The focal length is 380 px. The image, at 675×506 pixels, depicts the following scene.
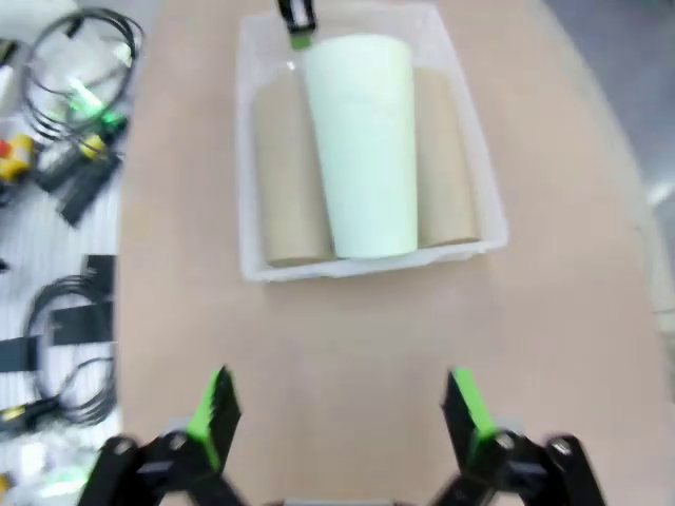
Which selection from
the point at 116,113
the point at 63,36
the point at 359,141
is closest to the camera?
the point at 359,141

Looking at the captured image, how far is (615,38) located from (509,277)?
2.34m

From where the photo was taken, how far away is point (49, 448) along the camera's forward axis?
17.05 inches

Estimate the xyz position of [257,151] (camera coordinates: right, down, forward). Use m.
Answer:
(-0.071, -0.100, 0.319)

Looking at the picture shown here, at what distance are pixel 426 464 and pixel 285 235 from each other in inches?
9.25

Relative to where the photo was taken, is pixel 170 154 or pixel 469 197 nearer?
pixel 469 197

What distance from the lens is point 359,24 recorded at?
0.36 meters

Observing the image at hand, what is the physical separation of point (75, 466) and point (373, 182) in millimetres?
578

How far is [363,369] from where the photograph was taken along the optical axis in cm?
33.4

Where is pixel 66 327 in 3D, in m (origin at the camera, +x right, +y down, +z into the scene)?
(-0.428, 0.096, 0.490)

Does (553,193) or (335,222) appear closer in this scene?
(335,222)

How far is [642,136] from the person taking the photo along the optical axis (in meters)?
1.37

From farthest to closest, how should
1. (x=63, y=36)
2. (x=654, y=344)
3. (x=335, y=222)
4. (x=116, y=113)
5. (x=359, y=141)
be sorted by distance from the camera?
(x=116, y=113), (x=63, y=36), (x=654, y=344), (x=335, y=222), (x=359, y=141)

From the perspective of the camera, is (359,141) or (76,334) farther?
(76,334)

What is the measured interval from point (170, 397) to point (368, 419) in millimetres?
190

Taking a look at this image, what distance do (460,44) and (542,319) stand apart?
35.9cm

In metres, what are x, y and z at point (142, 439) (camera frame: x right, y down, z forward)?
(-0.195, 0.171, 0.318)

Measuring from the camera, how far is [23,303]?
519 millimetres

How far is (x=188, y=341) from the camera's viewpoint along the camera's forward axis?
347mm

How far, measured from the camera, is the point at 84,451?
440 mm

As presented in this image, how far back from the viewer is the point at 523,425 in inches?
12.19

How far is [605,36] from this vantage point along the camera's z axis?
5.080ft

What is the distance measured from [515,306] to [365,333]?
147mm
